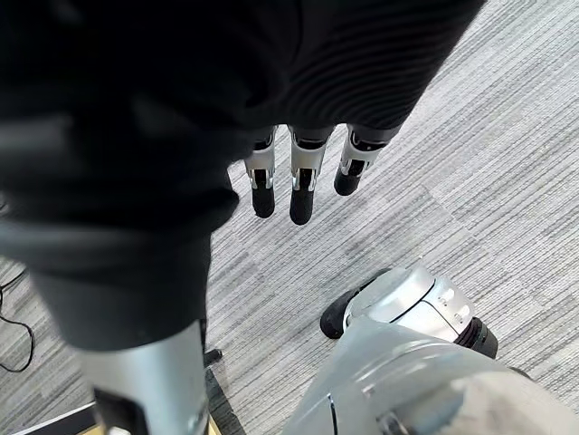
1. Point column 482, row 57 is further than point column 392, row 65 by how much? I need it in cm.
43.1 centimeters.
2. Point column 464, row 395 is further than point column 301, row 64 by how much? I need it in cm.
5.4 centimeters.
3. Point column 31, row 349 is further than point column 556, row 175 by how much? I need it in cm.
27.5 centimeters.
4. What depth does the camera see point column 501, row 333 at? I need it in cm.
43.7 centimeters.
